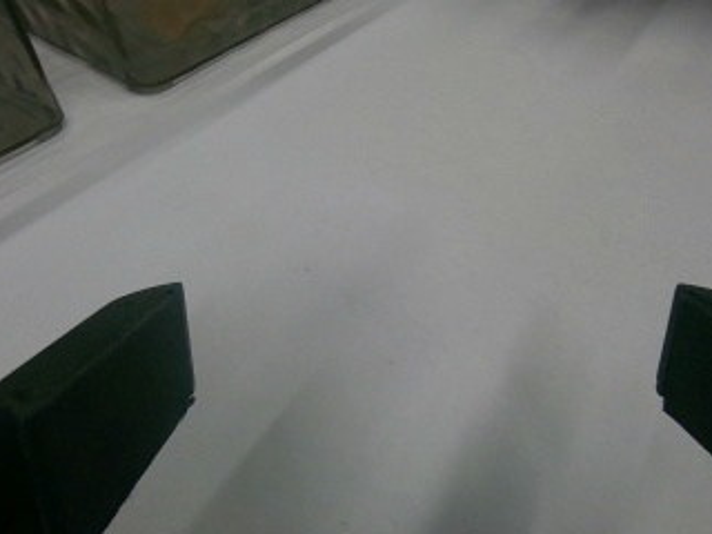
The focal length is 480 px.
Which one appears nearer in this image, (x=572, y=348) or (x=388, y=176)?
(x=572, y=348)

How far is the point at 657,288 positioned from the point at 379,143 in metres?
0.114

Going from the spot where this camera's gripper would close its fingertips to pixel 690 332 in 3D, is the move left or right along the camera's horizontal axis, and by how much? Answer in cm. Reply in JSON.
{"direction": "right", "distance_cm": 3.8}

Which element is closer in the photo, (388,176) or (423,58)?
(388,176)

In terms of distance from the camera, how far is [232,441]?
12.0 centimetres

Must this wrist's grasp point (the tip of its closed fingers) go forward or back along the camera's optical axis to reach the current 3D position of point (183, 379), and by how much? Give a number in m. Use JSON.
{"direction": "back", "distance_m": 0.032}

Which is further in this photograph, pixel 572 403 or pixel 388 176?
pixel 388 176

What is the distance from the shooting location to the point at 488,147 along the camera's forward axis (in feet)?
0.646

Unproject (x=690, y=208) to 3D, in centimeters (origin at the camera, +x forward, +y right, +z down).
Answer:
(18.4, 13.3, -2.3)

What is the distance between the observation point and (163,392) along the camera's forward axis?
0.246 ft

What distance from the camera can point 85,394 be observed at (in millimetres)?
59

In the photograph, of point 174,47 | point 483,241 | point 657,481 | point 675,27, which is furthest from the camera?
point 675,27

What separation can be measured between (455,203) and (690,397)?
0.366 feet

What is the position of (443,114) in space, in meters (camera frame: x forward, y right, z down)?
(0.209, 0.039, -0.066)

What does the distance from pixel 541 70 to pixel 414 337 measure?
0.565ft

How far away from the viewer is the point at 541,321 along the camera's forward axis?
147mm

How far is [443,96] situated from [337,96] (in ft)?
0.159

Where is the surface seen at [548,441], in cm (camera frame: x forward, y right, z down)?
(12.5, 5.1, 4.6)

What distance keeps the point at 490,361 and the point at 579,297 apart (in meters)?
0.042

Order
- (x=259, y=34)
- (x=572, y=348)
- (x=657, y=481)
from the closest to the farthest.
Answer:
(x=657, y=481), (x=572, y=348), (x=259, y=34)

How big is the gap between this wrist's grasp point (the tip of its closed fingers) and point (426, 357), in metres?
0.031

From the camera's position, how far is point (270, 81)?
0.213 m

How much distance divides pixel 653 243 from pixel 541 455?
0.097 m

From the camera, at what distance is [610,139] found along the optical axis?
0.681 feet

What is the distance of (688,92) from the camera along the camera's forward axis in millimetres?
237

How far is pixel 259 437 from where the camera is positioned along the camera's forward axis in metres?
0.121

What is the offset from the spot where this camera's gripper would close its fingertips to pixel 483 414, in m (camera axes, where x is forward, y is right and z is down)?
(0.015, 0.019, 0.032)
